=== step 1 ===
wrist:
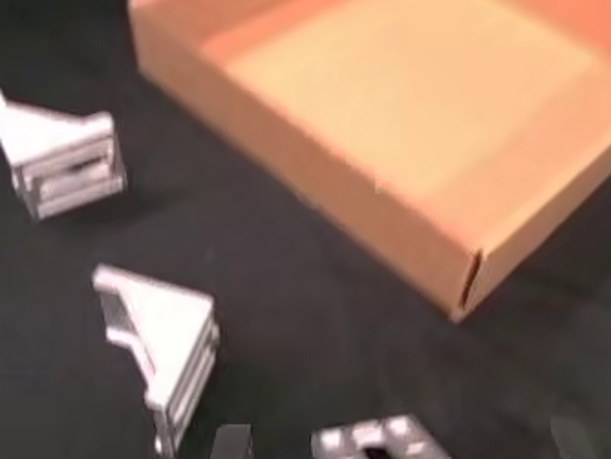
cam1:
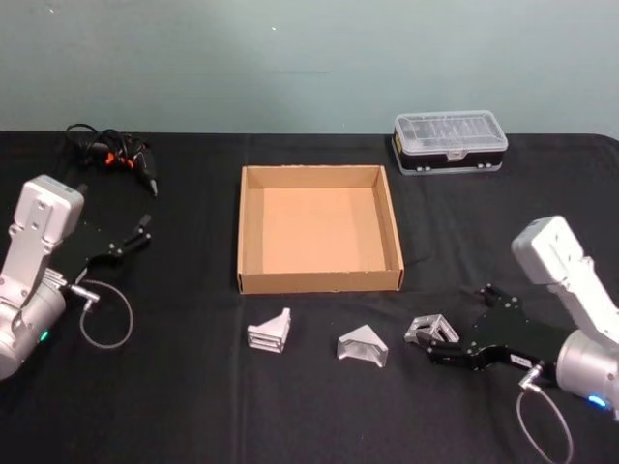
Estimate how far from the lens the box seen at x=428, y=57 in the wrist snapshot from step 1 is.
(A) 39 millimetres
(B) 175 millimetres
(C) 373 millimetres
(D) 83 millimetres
C
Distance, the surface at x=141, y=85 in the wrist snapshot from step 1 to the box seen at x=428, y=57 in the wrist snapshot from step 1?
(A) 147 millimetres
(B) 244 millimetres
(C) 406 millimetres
A
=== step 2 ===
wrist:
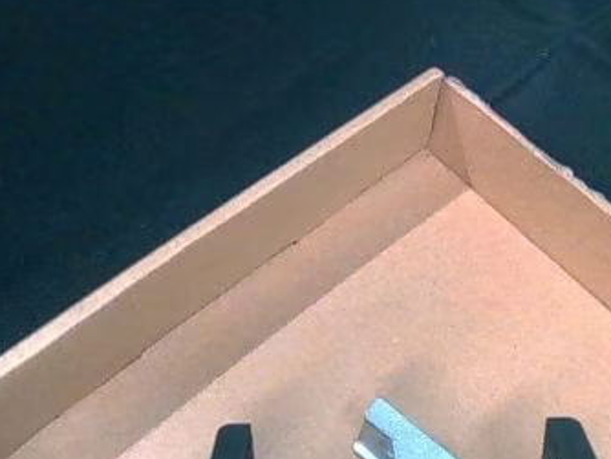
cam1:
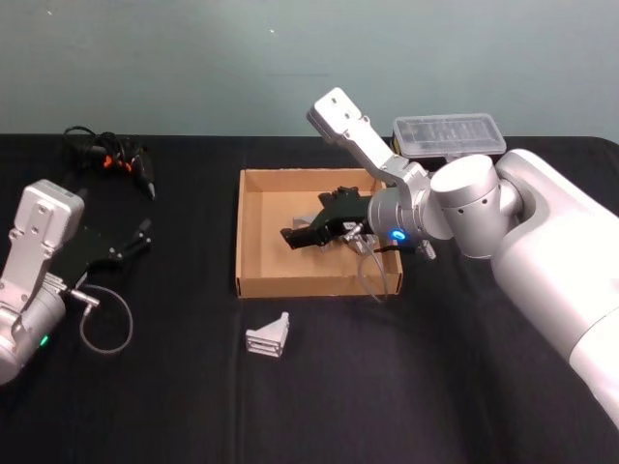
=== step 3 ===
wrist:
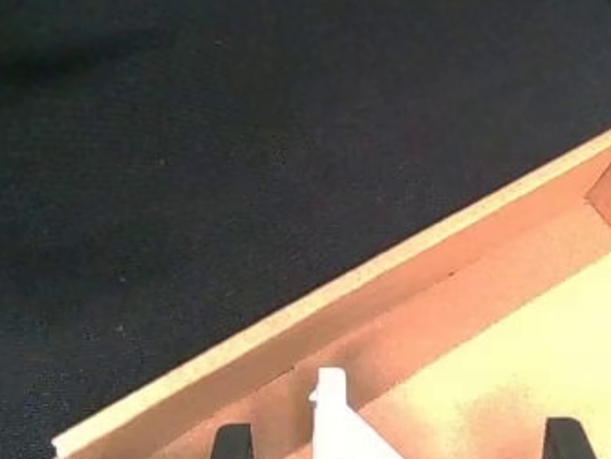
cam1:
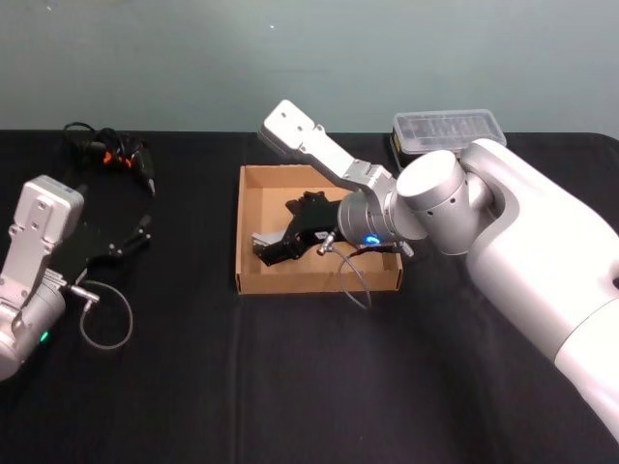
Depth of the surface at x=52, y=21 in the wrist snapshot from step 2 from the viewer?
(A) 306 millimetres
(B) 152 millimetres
A
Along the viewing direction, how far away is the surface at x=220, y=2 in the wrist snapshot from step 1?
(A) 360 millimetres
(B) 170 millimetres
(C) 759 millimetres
A
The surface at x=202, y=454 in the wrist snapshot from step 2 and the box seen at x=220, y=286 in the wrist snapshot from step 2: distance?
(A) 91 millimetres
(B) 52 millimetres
B
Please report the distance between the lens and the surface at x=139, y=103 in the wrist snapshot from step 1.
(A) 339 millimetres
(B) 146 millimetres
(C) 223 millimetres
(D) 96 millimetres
A
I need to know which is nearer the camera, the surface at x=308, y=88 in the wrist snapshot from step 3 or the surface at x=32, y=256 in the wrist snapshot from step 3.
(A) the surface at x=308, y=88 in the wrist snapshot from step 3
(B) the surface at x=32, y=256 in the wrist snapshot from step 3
B
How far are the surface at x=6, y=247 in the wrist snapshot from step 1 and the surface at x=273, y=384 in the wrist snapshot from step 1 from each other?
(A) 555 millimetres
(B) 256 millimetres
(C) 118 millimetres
C
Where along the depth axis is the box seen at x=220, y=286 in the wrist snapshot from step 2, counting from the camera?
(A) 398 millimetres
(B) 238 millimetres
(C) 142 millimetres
B
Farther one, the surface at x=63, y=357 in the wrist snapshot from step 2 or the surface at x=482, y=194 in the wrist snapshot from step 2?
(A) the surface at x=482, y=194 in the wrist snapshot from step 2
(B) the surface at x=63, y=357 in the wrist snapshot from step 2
A
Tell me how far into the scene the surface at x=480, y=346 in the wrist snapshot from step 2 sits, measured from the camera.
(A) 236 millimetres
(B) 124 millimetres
A
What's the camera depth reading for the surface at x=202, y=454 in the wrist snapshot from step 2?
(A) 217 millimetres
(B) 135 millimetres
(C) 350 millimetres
A
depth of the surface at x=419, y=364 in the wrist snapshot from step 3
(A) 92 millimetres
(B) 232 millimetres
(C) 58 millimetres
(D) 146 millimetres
B
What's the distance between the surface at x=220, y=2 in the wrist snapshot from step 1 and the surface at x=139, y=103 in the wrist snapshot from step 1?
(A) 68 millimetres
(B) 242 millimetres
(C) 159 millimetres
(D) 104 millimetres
A
